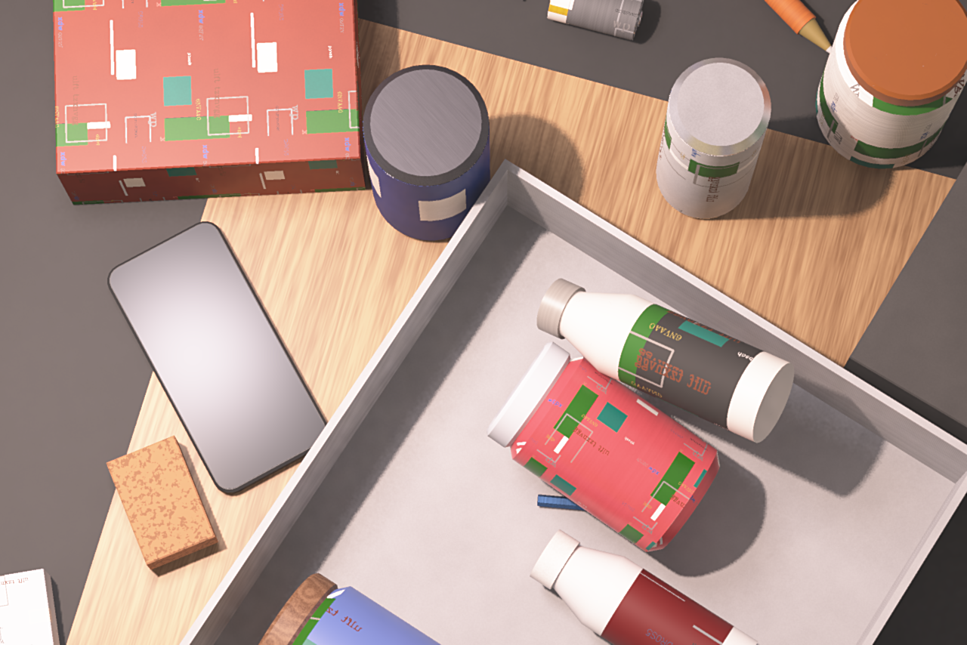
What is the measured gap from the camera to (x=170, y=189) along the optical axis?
1.614 m

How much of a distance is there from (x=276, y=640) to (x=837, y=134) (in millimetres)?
418

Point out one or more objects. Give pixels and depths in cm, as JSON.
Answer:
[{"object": "box", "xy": [162, 502], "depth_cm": 157.5}]

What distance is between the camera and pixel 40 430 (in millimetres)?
1607

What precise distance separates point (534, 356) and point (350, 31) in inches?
8.07

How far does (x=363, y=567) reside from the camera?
1.585 metres

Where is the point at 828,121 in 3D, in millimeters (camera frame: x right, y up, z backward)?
(191, 111, -1611)

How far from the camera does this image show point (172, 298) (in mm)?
1614

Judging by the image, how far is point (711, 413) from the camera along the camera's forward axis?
150.5 centimetres

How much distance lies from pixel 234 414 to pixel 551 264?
194mm

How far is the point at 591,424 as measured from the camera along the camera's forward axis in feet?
4.995

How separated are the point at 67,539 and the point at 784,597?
0.392m

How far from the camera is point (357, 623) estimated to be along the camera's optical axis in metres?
1.503

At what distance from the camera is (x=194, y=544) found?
61.85 inches

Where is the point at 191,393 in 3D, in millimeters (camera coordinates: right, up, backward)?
(-160, -39, -1602)
